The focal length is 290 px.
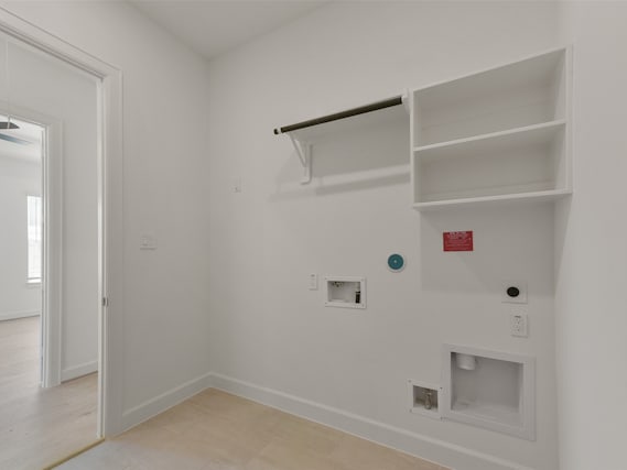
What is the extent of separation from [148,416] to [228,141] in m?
2.22

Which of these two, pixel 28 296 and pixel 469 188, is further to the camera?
pixel 28 296

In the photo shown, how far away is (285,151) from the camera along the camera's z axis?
225 cm

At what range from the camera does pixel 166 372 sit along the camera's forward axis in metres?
2.28

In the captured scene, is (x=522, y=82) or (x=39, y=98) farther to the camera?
(x=39, y=98)

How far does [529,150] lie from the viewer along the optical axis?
1451 millimetres

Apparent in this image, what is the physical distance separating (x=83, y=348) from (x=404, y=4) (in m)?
3.99

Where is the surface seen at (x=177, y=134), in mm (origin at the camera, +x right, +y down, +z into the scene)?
(-1118, -829, 2428)

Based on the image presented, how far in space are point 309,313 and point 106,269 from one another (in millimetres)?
1381

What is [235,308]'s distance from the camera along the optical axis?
2.50m

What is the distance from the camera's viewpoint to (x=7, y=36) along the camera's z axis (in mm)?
1570

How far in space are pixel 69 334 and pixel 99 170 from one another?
1.91 m

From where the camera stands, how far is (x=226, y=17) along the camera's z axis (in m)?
2.20

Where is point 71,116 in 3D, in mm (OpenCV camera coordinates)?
(-2415, -1186, 2939)

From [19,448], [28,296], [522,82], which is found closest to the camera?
[522,82]

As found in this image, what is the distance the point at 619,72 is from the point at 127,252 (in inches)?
98.2

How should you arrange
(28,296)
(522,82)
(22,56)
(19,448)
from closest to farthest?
(522,82) → (19,448) → (22,56) → (28,296)

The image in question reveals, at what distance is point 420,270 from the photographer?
1719 millimetres

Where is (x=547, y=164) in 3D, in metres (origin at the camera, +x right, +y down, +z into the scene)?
(1.14, -0.34, 1.42)

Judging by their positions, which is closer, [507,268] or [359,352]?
[507,268]

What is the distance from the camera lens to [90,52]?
188 cm

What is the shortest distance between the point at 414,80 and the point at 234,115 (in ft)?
4.98

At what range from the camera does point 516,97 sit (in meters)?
1.47
